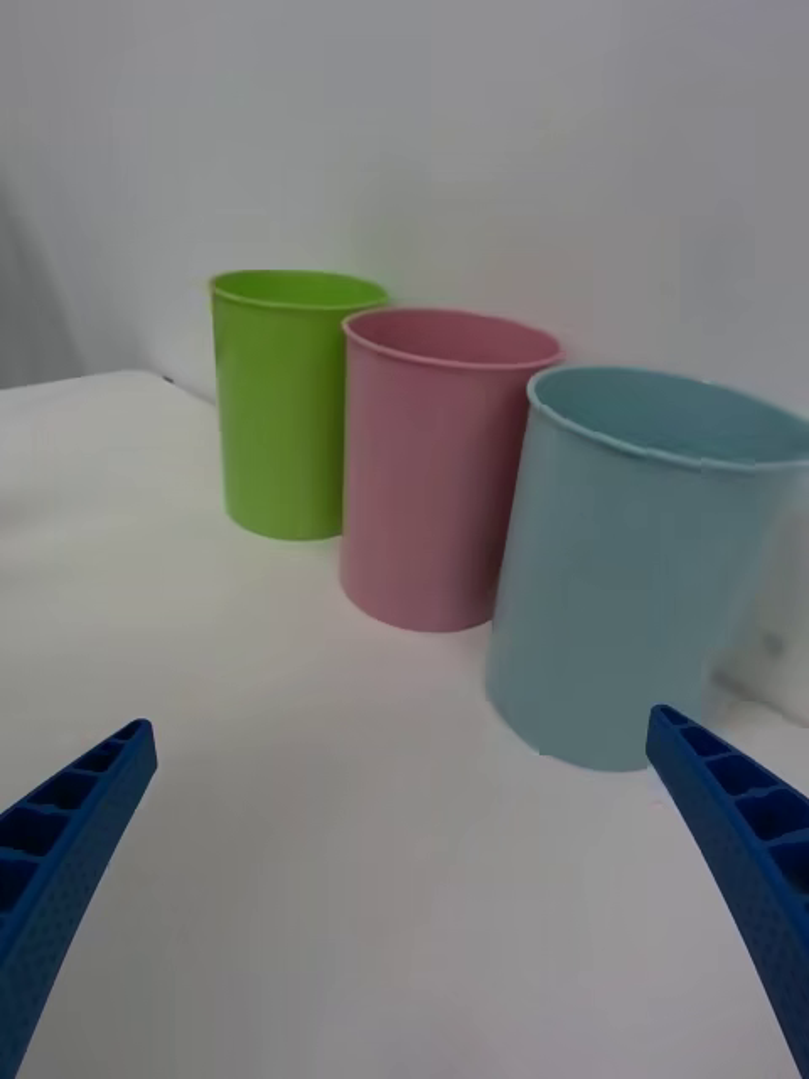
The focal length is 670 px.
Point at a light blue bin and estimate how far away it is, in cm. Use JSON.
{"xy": [632, 582], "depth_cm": 35.8}
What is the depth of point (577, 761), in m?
0.430
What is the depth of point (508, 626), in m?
0.435
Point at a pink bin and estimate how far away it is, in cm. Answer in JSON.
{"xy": [435, 489], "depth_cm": 47.2}
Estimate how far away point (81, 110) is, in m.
0.924
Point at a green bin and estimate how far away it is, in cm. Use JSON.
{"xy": [283, 405], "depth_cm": 56.7}
